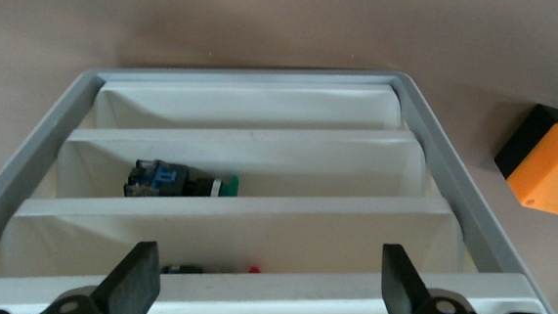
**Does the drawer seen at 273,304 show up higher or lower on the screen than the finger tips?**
lower

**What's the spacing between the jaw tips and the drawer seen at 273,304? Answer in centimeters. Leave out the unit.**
1.6

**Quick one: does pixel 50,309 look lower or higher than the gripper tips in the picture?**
lower

